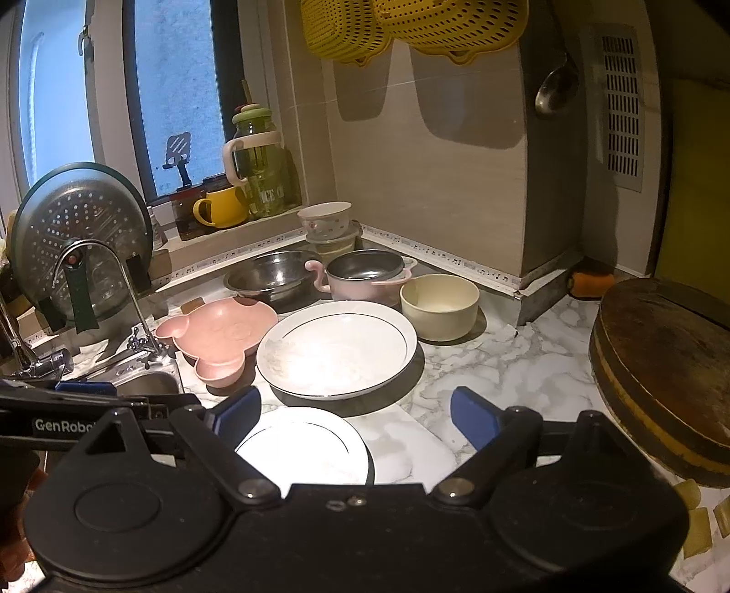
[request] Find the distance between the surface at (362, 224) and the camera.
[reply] about 29.2in
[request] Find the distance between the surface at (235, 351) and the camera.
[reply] about 19.3in
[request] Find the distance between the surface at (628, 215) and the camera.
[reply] about 17.3in
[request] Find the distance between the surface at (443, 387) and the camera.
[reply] about 15.2in
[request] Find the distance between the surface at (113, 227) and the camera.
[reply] about 20.3in
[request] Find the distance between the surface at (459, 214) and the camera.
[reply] about 19.5in
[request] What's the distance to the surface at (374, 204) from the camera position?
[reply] about 26.5in
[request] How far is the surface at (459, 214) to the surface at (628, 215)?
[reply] about 12.8in
